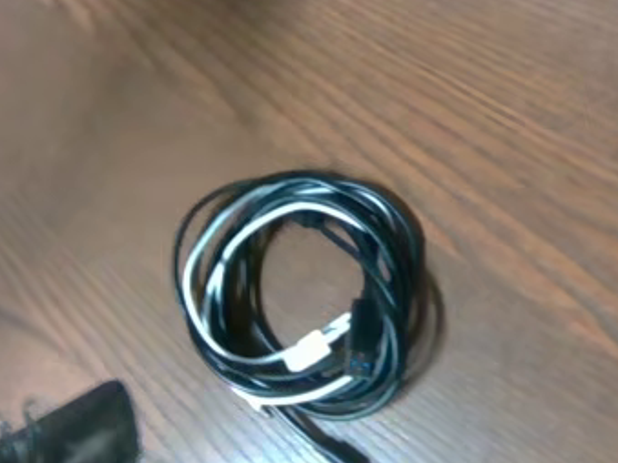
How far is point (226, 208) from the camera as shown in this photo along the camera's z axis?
0.354 m

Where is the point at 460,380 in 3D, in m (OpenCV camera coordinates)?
(0.077, 0.076, 0.294)

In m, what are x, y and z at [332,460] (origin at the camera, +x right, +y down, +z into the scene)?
(0.013, 0.115, 0.302)

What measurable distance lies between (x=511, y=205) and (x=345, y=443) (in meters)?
0.154

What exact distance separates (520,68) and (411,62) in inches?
2.69

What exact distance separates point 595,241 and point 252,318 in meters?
0.193

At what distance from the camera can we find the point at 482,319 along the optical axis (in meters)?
0.299

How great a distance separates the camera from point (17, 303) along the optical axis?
42.7 cm

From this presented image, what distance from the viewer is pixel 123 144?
43.5cm

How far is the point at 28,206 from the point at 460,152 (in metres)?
0.308

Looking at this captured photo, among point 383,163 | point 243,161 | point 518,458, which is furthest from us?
point 243,161

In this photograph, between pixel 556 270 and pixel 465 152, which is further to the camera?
pixel 465 152

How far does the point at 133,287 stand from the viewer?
39.3 centimetres

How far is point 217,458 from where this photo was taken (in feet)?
1.099

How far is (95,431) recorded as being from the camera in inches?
3.59

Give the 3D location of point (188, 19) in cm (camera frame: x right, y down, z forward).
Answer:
(-8.6, -15.6, 44.9)

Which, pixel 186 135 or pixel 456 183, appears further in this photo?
pixel 186 135

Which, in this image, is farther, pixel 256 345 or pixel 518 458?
pixel 256 345

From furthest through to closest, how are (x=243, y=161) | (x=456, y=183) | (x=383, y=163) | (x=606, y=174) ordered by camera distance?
(x=243, y=161)
(x=383, y=163)
(x=456, y=183)
(x=606, y=174)

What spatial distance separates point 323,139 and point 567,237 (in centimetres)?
16.0

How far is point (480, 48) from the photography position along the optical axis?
0.347 m

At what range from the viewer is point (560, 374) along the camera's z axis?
27.5 centimetres

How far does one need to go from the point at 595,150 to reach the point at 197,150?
0.251 metres
